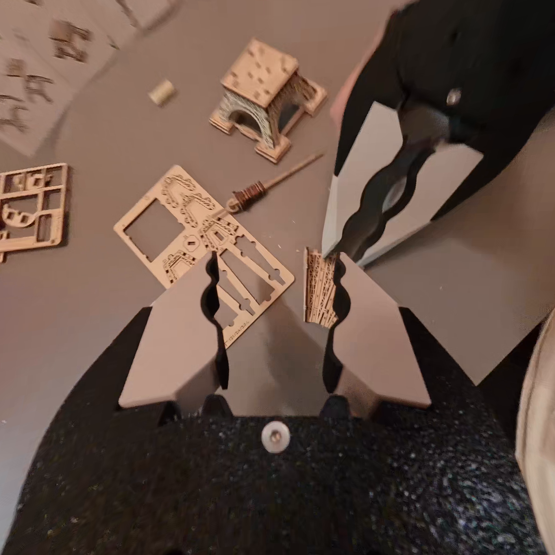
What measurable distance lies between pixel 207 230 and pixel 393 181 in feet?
0.568

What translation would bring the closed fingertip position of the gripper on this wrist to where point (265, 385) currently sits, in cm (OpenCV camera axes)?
(-1.0, 10.4, 4.1)

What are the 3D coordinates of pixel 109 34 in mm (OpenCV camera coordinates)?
(-181, -262, 250)

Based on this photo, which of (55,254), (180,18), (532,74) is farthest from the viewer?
(180,18)

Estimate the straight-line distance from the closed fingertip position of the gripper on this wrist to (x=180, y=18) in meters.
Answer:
0.310

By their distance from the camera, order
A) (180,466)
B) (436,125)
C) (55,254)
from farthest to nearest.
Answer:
(55,254) → (436,125) → (180,466)

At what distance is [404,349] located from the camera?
0.074 m

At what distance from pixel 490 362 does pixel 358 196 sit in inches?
6.31

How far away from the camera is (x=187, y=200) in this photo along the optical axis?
225mm

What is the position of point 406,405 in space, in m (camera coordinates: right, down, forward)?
(0.033, 0.033, 0.060)

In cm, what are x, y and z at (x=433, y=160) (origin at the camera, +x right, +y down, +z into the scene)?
(8.9, -6.7, 13.2)

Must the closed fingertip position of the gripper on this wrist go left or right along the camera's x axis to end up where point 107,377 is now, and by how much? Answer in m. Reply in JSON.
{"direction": "left", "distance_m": 0.048}

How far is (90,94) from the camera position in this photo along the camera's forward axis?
0.260 m

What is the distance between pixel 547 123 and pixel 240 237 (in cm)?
27.5

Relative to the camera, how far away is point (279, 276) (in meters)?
0.206

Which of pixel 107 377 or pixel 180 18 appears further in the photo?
pixel 180 18

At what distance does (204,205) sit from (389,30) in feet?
0.568

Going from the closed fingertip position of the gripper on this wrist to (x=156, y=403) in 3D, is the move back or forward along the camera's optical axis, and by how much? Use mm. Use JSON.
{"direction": "back", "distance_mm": 93}

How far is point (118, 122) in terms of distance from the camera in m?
0.250

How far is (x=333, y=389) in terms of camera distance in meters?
0.076

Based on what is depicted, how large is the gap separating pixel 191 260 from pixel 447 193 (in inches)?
7.88

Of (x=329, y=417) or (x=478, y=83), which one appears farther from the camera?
(x=478, y=83)

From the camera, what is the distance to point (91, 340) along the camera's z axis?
219mm

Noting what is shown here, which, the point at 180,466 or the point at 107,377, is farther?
the point at 107,377

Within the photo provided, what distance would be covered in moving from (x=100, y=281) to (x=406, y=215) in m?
0.270

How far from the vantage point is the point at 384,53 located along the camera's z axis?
0.372ft

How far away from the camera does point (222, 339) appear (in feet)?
0.257
